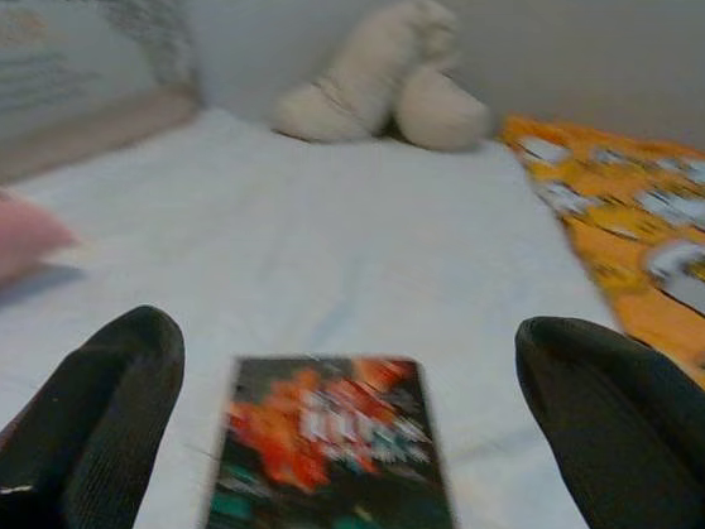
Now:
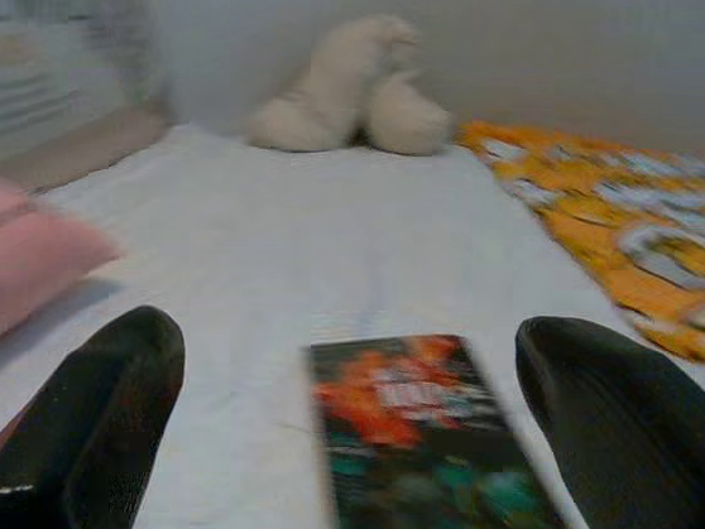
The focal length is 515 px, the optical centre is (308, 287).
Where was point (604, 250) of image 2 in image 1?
[627, 269]
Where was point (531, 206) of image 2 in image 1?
[557, 214]
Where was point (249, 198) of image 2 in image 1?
[249, 189]
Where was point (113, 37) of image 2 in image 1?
[138, 17]
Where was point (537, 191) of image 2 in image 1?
[570, 197]
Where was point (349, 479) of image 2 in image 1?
[228, 521]
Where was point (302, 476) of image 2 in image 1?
[184, 511]
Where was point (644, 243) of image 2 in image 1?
[679, 263]
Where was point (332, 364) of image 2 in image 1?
[258, 381]
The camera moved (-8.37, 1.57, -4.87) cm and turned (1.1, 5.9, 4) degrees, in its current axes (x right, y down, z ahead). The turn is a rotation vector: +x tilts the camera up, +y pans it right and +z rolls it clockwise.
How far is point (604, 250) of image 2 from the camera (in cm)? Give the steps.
In image 1: (627, 269)
Lens distortion: small
With the camera's turn undone = (627, 269) rotated by (-1.1, -5.9, -4) degrees = (556, 260)
Disparity in x = 556 - 604 = -48 px
Pixels from centre = 556 - 308 = 248 px
Depth = (focal length · move right - pixels from centre · move ahead) / disparity = (515 · (-8.37) - 248 · (-4.87)) / (-48) = (-4310.55 - (-1207.76)) / (-48) = -3102.79 / (-48) = 64.6 cm
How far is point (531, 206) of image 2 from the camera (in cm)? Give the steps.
In image 1: (557, 214)
Lens distortion: small
With the camera's turn undone = (557, 214) rotated by (-1.1, -5.9, -4) degrees = (489, 212)
Disparity in x = 489 - 531 = -42 px
Pixels from centre = 489 - 308 = 181 px
Depth = (focal length · move right - pixels from centre · move ahead) / disparity = (515 · (-8.37) - 181 · (-4.87)) / (-42) = (-4310.55 - (-881.47)) / (-42) = -3429.08 / (-42) = 81.6 cm
